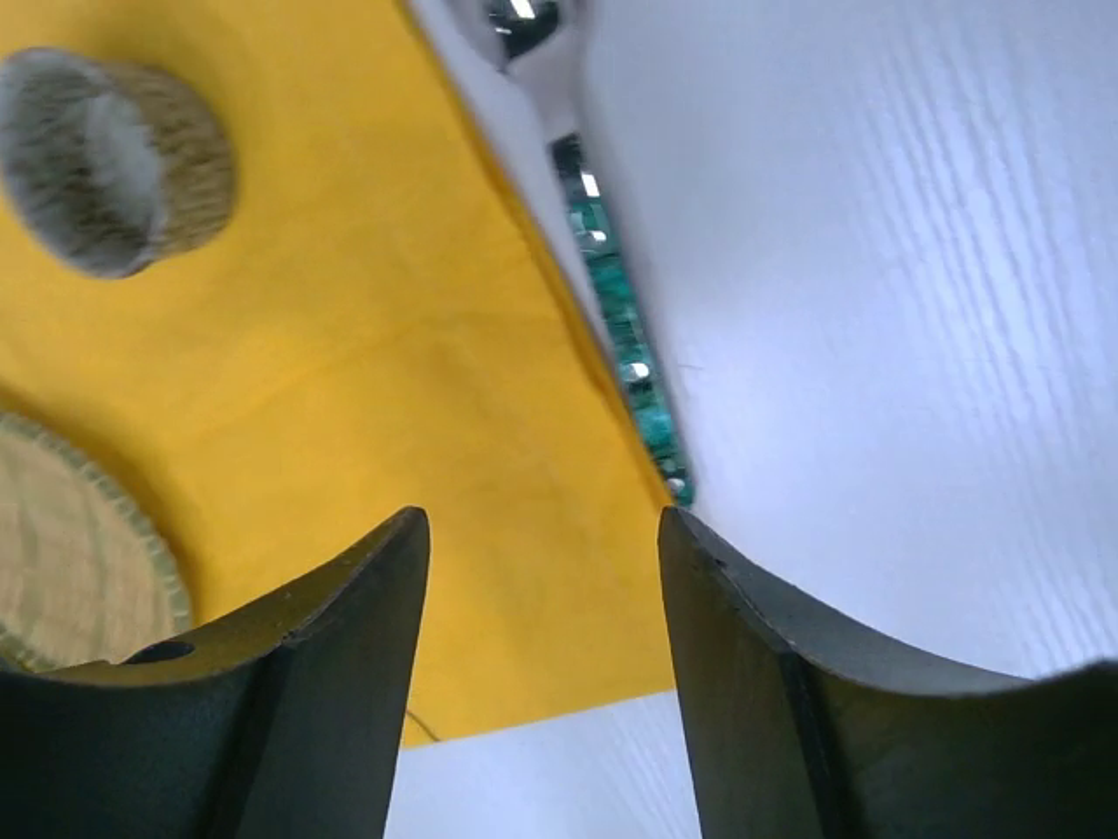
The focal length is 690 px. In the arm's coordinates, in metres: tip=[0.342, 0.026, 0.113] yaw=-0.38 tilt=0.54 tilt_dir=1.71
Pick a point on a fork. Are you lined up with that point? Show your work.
Fork: at (510, 30)
Spot straight below the gripper: (625, 375)
Gap right in the picture ≈ -0.040 m
Gap up in the picture ≈ 0.105 m
Picture right, in the arm's axes = (cos(yaw), sin(yaw)) = (cos(-0.38), sin(-0.38)) = (0.929, -0.371)
Picture up, in the arm's axes = (-sin(yaw), cos(yaw)) = (0.371, 0.929)
Move = gap right * picture right + gap up * picture up = -0.040 * (0.929, -0.371) + 0.105 * (0.371, 0.929) = (0.002, 0.112) m
Goal = tip + move = (0.342, 0.026) + (0.002, 0.112) = (0.344, 0.138) m
Distance to move = sqrt(0.002^2 + 0.112^2) = 0.112 m
Lined up (within 0.02 m)? 0.112 >= 0.02, so no
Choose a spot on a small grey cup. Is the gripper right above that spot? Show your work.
Small grey cup: at (114, 152)
Spot straight below the gripper: (625, 375)
Gap right in the picture ≈ -0.198 m
Gap up in the picture ≈ 0.069 m
Picture right, in the arm's axes = (cos(yaw), sin(yaw)) = (cos(-0.38), sin(-0.38)) = (0.929, -0.371)
Picture up, in the arm's axes = (-sin(yaw), cos(yaw)) = (0.371, 0.929)
Move = gap right * picture right + gap up * picture up = -0.198 * (0.929, -0.371) + 0.069 * (0.371, 0.929) = (-0.158, 0.138) m
Goal = tip + move = (0.342, 0.026) + (-0.158, 0.138) = (0.184, 0.164) m
Distance to move = sqrt((-0.158)^2 + 0.138^2) = 0.210 m
Lined up (within 0.02 m)? 0.210 >= 0.02, so no
